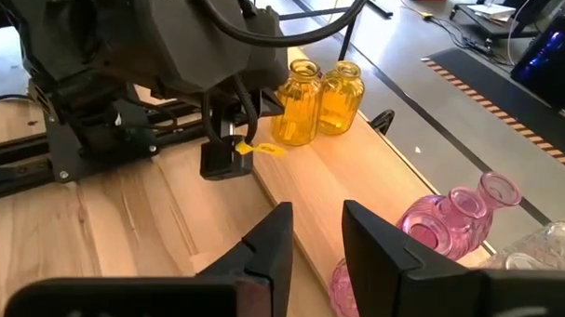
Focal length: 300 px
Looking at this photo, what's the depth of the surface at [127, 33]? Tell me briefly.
The estimated depth of the surface at [127, 33] from the camera is 0.16 m.
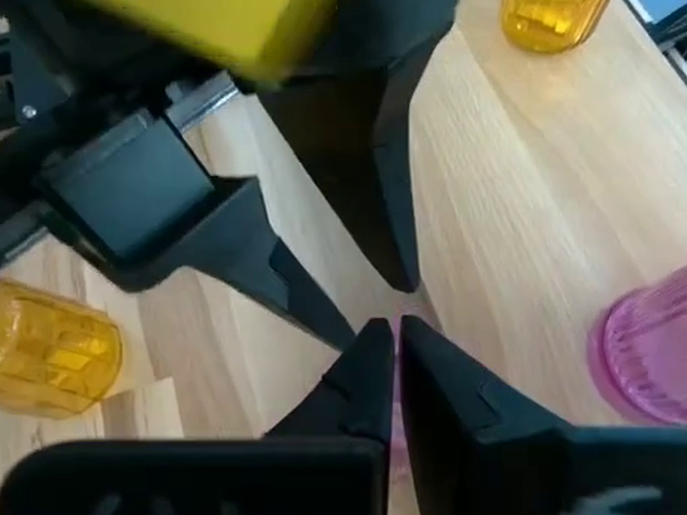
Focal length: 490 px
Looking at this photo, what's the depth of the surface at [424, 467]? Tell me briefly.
The estimated depth of the surface at [424, 467] from the camera is 0.08 m.
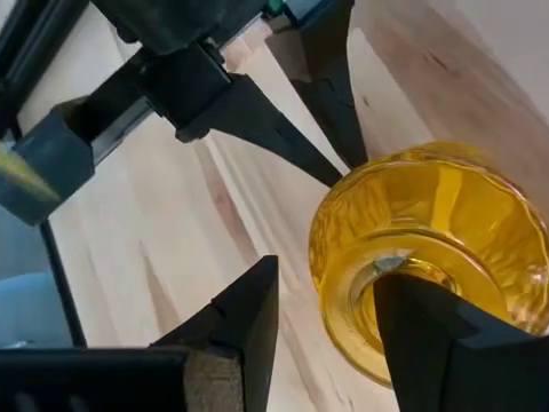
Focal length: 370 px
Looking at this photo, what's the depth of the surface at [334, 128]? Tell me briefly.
The estimated depth of the surface at [334, 128] from the camera is 0.14 m.
